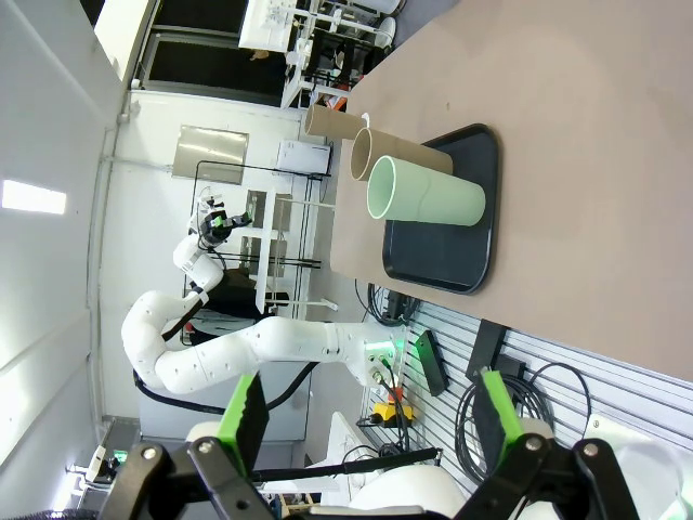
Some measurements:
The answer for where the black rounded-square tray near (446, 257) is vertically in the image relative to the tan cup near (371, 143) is down.
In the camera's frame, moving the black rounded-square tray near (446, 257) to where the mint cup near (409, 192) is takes 85 mm left, 77 mm up and 145 mm back.
